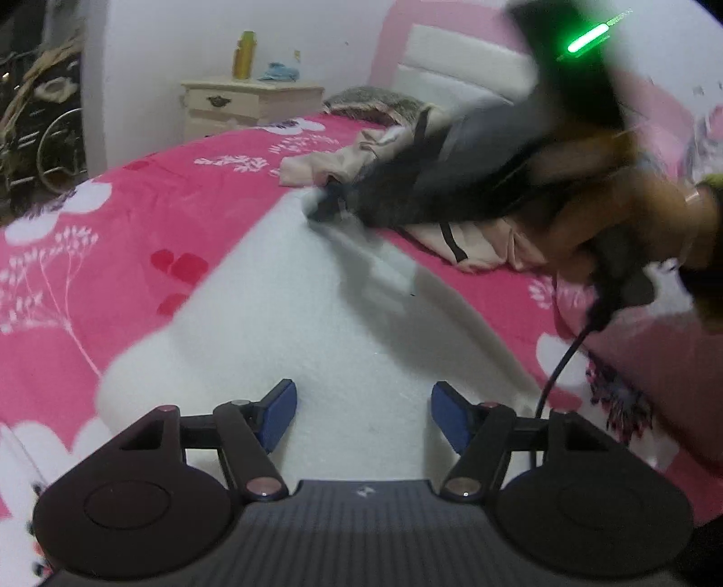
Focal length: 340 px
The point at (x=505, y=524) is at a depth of 48 millimeters.
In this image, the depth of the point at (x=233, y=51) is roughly 1146 millimeters.
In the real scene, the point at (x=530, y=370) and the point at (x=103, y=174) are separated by 672 millimeters, point to point.
